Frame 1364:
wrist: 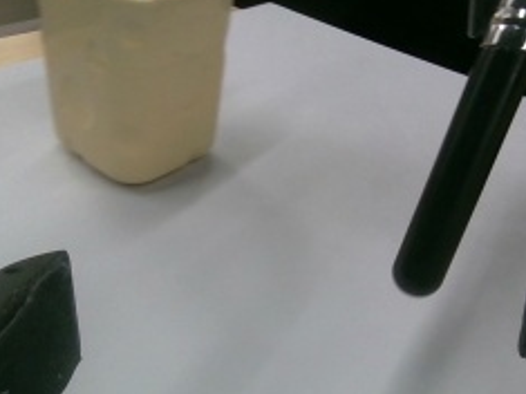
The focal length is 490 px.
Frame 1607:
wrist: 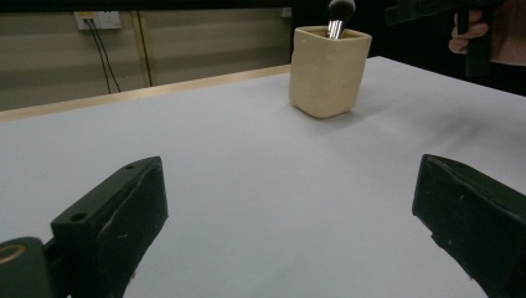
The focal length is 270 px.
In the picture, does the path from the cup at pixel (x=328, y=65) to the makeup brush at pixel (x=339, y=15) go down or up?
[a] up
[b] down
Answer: a
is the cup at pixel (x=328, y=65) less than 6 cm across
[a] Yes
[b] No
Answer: b
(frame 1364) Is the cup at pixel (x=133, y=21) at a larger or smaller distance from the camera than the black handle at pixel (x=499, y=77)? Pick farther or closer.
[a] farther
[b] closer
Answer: a
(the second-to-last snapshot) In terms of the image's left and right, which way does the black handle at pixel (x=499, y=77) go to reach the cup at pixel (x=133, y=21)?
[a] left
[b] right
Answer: a
